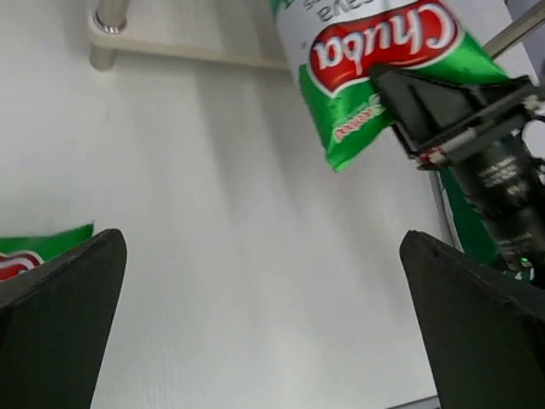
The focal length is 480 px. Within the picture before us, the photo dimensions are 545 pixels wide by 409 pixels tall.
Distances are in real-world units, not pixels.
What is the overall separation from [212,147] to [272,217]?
9.7 cm

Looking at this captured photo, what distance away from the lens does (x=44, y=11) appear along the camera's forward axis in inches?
18.84

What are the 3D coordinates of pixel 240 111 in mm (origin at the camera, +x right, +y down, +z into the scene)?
(-36, -107, 538)

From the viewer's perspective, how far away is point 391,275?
0.545m

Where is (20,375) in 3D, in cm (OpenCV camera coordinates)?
(-4.5, 3.1, 8.6)

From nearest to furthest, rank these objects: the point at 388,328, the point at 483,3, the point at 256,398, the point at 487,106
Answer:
the point at 487,106 → the point at 256,398 → the point at 388,328 → the point at 483,3

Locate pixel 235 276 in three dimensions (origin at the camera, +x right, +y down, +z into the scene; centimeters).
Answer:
(-3.5, 6.9, 46.4)

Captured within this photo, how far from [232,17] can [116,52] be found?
0.417ft

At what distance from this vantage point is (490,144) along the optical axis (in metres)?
0.360

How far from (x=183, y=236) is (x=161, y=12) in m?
0.222

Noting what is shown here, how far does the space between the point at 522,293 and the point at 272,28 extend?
479mm

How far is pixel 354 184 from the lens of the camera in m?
0.570

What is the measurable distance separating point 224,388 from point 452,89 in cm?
31.5

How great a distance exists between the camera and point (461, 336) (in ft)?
0.351

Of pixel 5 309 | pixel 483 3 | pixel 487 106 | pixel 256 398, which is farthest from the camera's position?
pixel 483 3

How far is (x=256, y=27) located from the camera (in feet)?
1.668

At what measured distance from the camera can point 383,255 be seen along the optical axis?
550 millimetres

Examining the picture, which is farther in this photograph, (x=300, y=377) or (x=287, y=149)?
(x=287, y=149)

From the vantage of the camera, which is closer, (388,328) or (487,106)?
(487,106)

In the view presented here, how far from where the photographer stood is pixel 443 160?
37.0 centimetres

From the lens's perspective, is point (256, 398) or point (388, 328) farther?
point (388, 328)

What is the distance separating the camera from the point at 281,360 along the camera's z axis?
0.453 metres

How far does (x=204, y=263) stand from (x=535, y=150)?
0.600m
